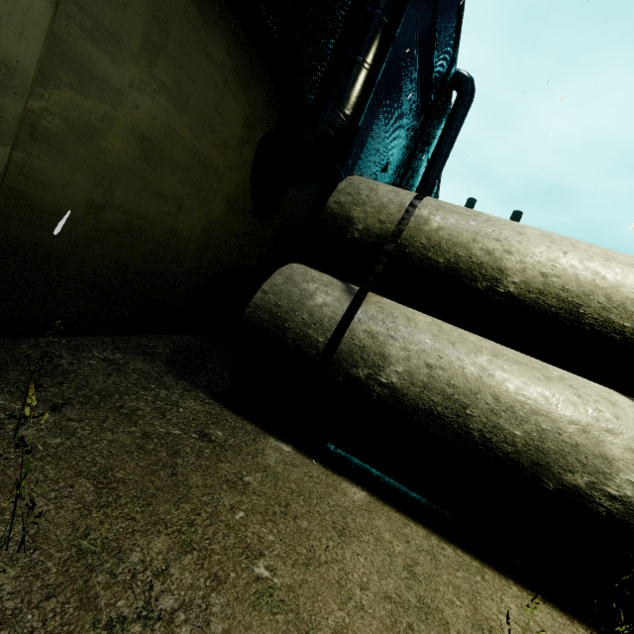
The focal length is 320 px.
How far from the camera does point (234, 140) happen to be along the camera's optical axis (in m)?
5.43

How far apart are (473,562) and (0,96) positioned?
19.0ft

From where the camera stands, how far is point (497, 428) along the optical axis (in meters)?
2.98

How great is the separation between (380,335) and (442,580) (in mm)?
2151

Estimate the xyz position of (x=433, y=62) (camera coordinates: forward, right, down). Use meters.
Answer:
(13.69, 5.03, -10.97)

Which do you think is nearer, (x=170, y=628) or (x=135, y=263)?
(x=170, y=628)

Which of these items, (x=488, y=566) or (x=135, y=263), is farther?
(x=135, y=263)

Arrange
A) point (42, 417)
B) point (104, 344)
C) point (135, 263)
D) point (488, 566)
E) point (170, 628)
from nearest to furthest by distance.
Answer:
point (170, 628) < point (42, 417) < point (488, 566) < point (104, 344) < point (135, 263)

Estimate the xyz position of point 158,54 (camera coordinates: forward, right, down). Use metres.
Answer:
(3.82, -1.92, -3.16)

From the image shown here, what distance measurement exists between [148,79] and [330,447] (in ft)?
16.4

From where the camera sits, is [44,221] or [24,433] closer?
[24,433]

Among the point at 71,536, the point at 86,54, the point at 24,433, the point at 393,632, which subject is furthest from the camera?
the point at 86,54

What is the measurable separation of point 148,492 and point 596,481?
11.9 ft

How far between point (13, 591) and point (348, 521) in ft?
7.13

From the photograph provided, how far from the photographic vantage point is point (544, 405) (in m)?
3.02

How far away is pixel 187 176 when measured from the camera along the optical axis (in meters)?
4.89

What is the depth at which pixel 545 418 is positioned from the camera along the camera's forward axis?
2959 millimetres

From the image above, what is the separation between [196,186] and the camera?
5.12 metres

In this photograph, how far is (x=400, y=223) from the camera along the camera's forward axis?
4285 millimetres

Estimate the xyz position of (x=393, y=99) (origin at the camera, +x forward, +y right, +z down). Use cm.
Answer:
(1126, 273, -772)

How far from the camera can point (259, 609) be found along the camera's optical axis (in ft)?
5.76

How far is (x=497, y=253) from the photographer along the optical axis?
13.0 feet

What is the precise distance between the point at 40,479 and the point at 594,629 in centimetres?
448
